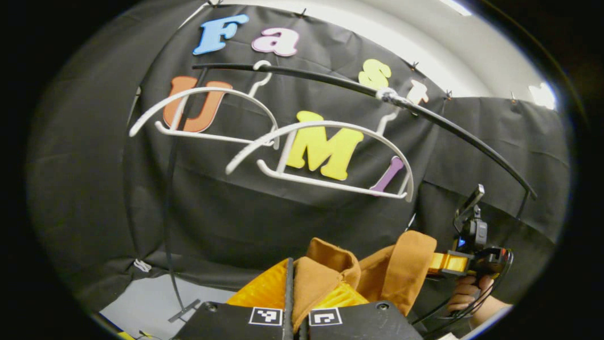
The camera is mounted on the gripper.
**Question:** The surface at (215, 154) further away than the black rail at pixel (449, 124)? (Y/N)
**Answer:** Y.

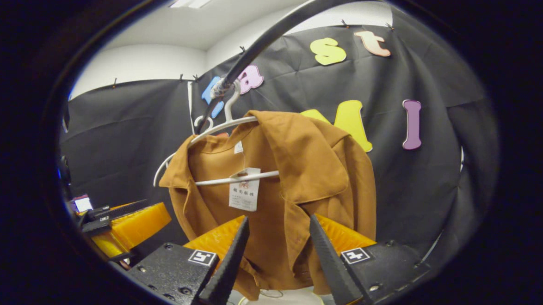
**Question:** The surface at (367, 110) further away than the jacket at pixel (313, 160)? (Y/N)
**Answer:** Y.

